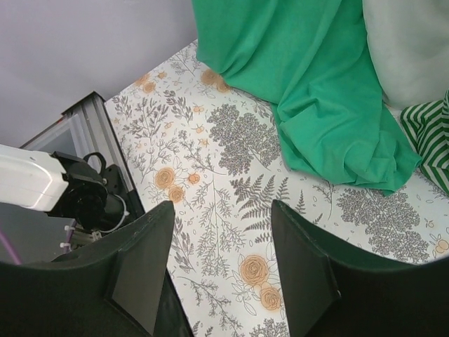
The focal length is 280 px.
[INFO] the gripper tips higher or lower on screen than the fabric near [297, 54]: lower
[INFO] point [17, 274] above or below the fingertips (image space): below
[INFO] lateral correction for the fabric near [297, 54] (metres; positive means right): 0.111
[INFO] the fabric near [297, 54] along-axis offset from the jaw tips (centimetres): 32.8
